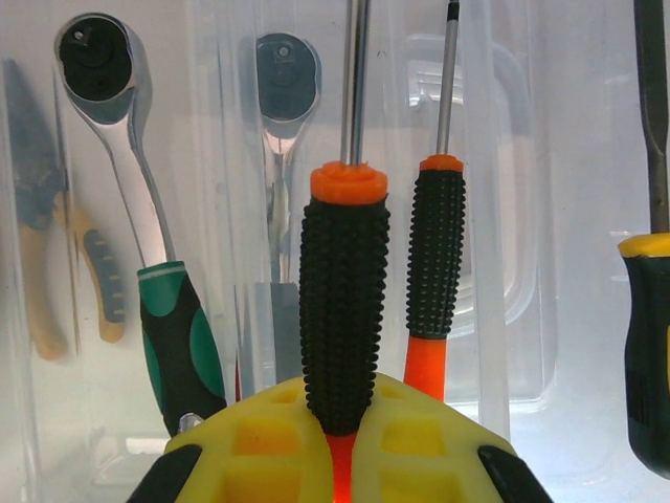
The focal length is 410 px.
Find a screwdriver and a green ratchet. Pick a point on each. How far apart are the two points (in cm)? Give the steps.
Screwdriver: pixel (438, 214), depth ≈ 10.3 cm
Green ratchet: pixel (101, 58), depth ≈ 13.5 cm
Offset across the image ≈ 11.7 cm
Depth offset = 13.5 − 10.3 = 3.2 cm
Straight-line distance = √(offset across the image² + depth offset²) = √(11.7² + 3.2²) = 12.1 cm
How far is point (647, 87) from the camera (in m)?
0.105
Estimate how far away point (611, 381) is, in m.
0.218
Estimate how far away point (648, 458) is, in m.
0.105
